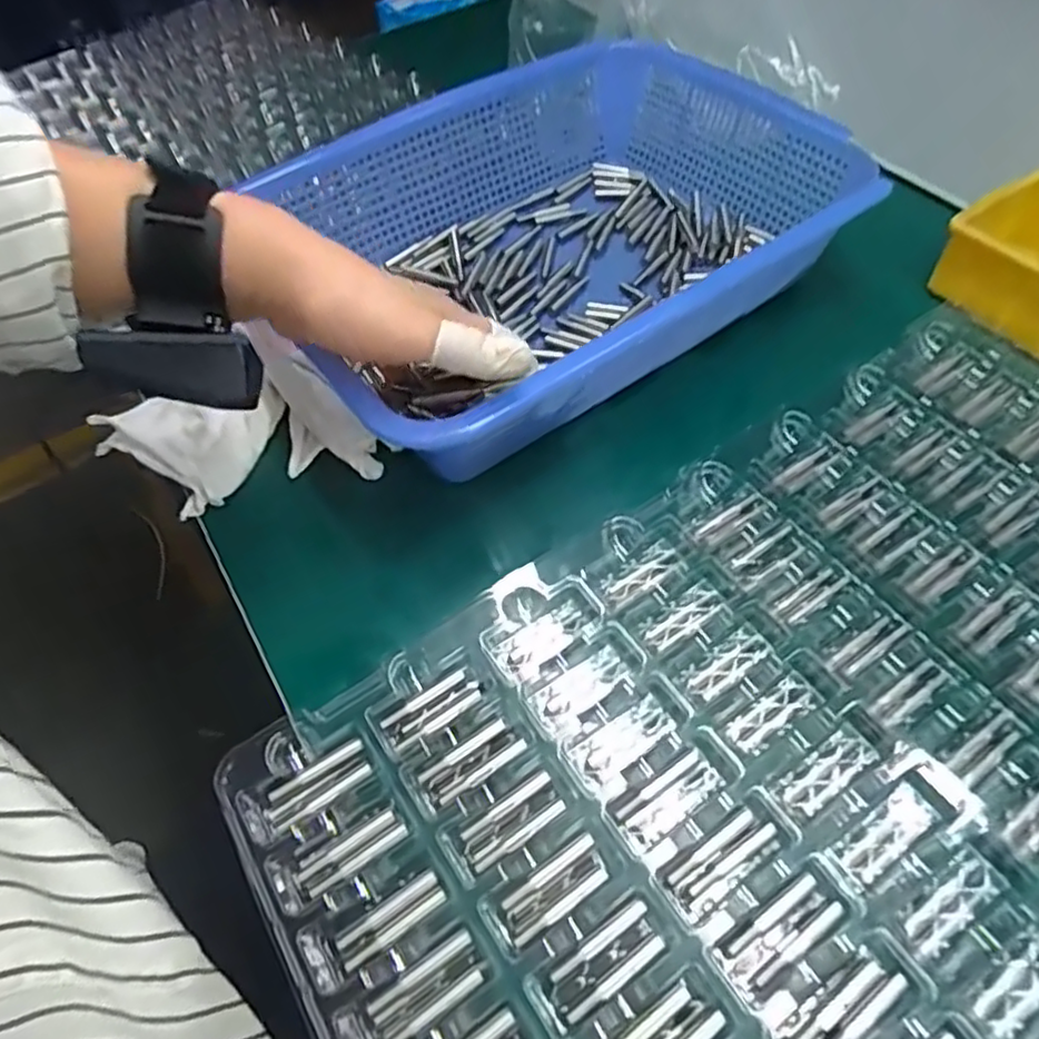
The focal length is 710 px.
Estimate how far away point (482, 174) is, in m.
0.42
